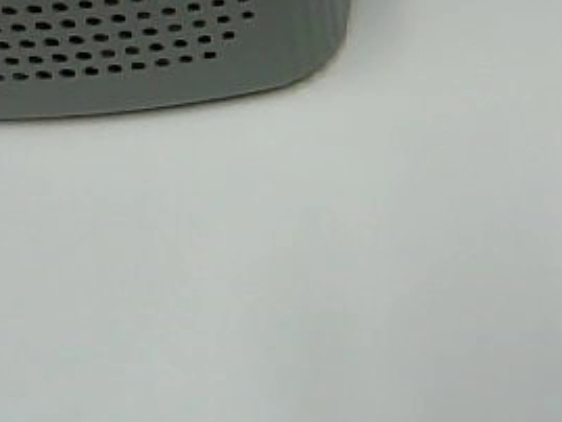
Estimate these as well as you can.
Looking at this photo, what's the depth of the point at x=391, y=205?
About 44.7 centimeters
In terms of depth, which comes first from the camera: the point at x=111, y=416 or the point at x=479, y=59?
The point at x=111, y=416
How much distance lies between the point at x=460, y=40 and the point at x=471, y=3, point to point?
About 2.6 centimeters
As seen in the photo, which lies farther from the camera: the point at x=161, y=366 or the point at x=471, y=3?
The point at x=471, y=3
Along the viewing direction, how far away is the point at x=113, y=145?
About 49.4 centimeters
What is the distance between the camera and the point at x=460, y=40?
About 49.2 centimeters
